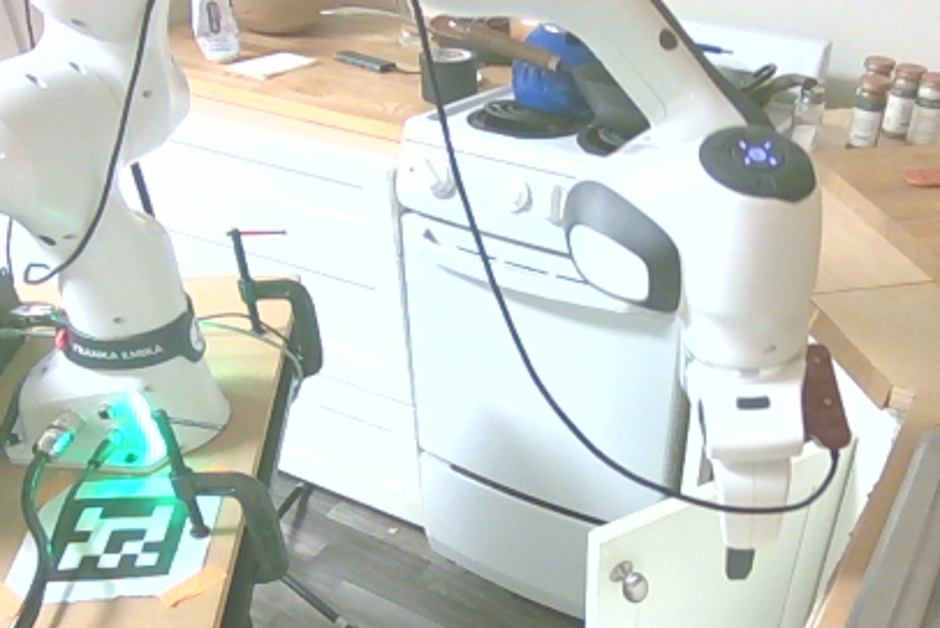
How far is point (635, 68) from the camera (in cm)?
64.5
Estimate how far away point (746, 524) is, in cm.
62.2
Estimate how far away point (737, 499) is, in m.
0.608
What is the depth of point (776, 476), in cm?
60.0
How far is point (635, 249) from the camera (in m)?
0.569
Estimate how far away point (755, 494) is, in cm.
60.5
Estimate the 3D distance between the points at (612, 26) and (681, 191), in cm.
16.7
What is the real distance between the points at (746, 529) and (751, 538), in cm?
1.0
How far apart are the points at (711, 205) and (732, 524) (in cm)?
21.6
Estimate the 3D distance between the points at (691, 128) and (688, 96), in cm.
3.6
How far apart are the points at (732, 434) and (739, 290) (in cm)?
9.4
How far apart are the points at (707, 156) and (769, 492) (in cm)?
21.8
